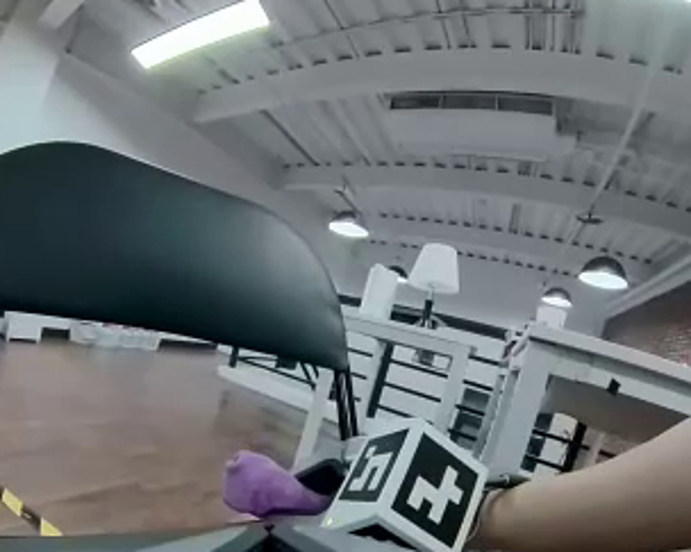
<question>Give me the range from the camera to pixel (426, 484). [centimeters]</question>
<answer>Its depth is about 17.2 cm.</answer>
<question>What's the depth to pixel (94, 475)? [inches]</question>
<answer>Looks like 30.7 in.</answer>
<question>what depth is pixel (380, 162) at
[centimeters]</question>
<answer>It's roughly 457.8 cm from the lens.</answer>
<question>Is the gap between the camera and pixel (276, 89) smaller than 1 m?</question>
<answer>No</answer>
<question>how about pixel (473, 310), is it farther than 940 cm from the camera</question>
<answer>No</answer>
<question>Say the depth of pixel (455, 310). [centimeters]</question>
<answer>About 551.2 cm.</answer>
